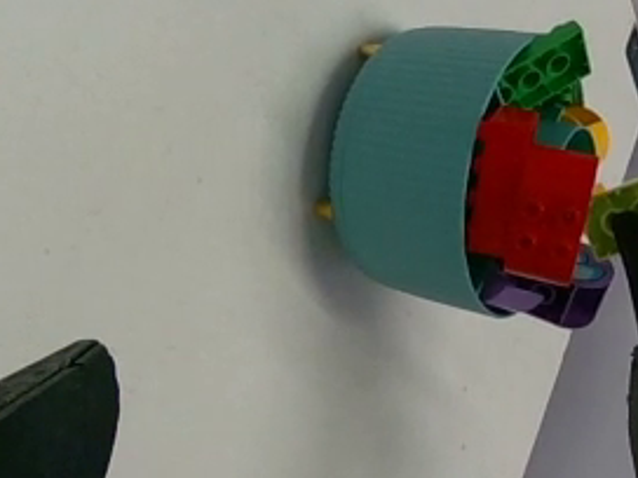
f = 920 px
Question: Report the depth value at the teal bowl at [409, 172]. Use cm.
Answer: 43.3 cm

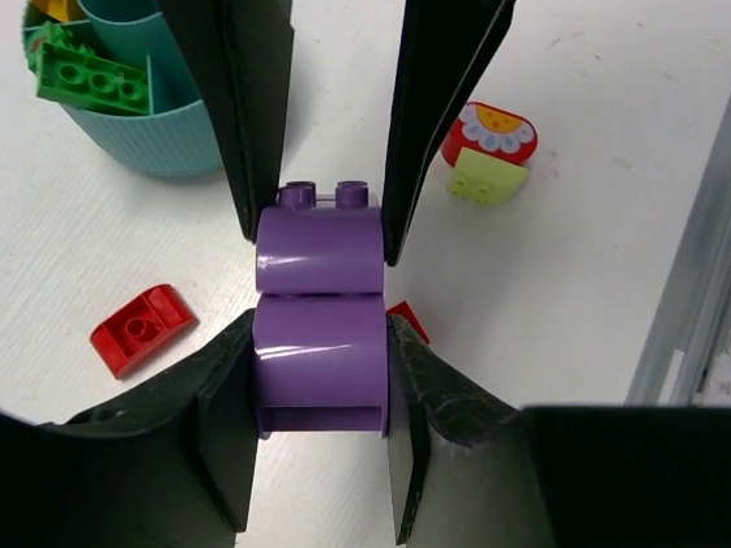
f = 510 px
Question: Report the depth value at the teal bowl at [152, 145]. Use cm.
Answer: 30.4 cm

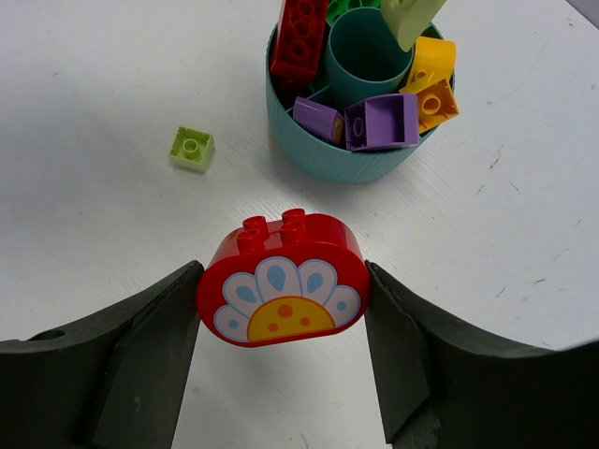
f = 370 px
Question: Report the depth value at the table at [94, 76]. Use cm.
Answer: 35.9 cm

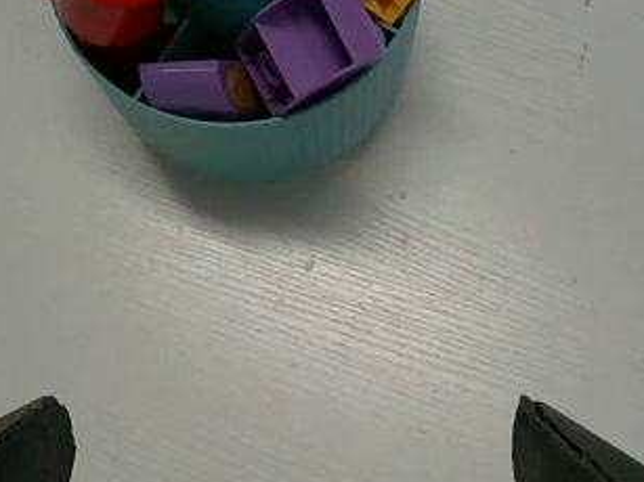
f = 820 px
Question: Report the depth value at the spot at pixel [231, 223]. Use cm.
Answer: 40.1 cm

